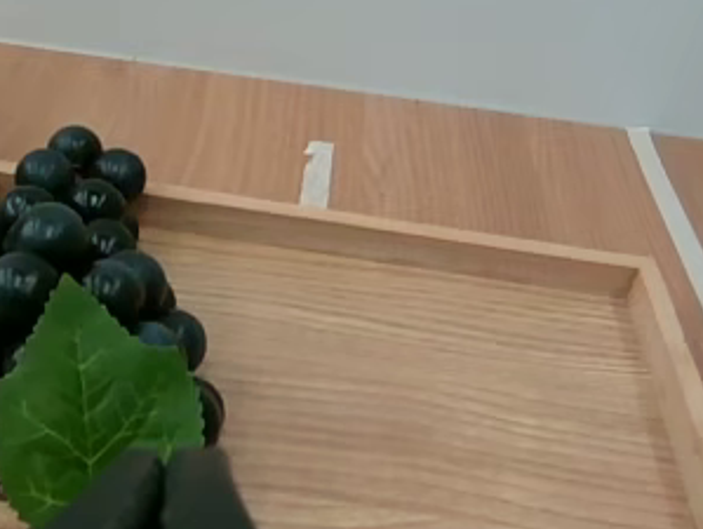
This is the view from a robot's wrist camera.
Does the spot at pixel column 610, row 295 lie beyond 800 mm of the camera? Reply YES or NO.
NO.
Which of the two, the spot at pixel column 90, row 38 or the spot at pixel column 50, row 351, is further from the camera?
The spot at pixel column 90, row 38.
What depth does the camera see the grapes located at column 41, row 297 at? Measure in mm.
229 mm.
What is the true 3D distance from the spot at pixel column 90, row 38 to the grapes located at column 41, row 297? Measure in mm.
280 mm.
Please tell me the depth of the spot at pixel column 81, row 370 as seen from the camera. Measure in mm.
217 mm.
